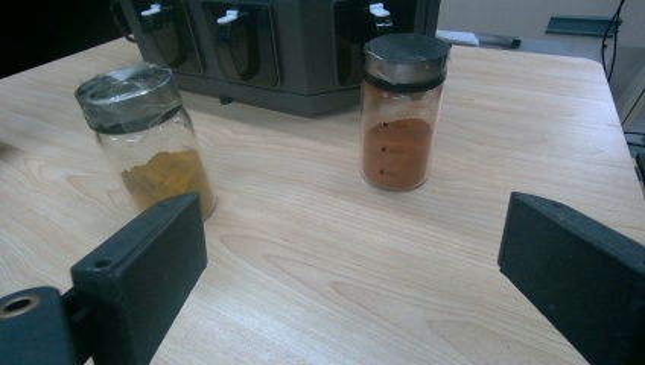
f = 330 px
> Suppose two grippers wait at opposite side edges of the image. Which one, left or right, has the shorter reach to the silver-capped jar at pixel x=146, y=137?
left
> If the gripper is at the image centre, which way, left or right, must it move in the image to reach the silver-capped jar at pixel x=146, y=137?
left
